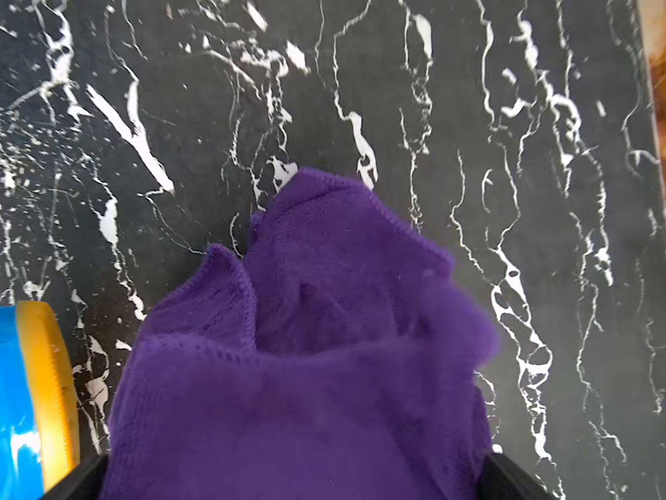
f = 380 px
| estimated depth of the spot at pixel (x=75, y=332) | 23.9 centimetres |
| proximity winner the spot at pixel (x=230, y=46) vs the spot at pixel (x=604, y=312) | the spot at pixel (x=230, y=46) |
| viewer distance to the spot at pixel (x=655, y=415) | 30.6 centimetres |
| which nearer the spot at pixel (x=516, y=247) or the spot at pixel (x=142, y=171) | the spot at pixel (x=142, y=171) |
| camera range to the spot at pixel (x=374, y=90) | 25.8 centimetres |
| the spot at pixel (x=604, y=312) to the spot at pixel (x=516, y=247) straight line | 8.3 centimetres |
